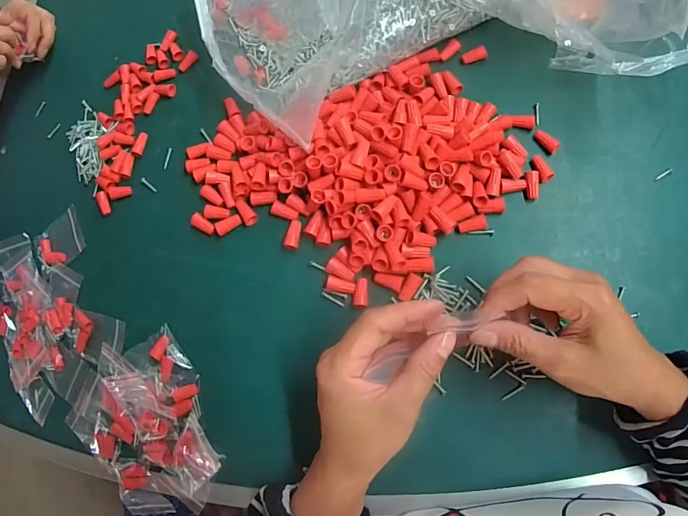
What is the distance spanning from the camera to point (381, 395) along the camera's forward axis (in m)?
0.27

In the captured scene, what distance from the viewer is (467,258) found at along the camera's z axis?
354mm

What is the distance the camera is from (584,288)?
0.24 meters

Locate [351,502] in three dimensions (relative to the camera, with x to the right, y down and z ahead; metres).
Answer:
(-0.002, 0.167, 0.288)

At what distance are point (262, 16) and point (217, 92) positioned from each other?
85 millimetres

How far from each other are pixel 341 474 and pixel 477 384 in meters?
0.13

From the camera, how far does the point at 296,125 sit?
1.160 feet

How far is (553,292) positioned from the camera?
0.25 meters

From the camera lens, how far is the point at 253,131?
1.273 feet

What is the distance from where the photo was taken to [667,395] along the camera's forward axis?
0.762 ft

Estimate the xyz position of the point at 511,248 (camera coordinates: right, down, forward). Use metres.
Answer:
(0.130, -0.006, 0.351)

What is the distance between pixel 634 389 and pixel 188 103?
1.420 feet

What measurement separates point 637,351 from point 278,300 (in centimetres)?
26.3

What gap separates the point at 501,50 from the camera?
372 mm

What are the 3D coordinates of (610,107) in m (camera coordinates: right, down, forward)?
(0.234, -0.130, 0.349)

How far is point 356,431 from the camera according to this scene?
0.27m
